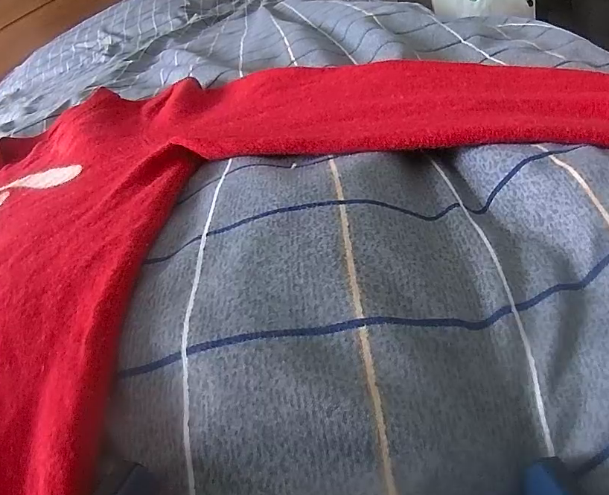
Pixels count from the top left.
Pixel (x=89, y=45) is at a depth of 122.1 centimeters.
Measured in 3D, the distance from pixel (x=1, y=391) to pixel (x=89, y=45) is 142.6 centimeters.
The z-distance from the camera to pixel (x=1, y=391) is 11.8 centimeters.
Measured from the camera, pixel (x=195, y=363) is 11.8 centimeters away.
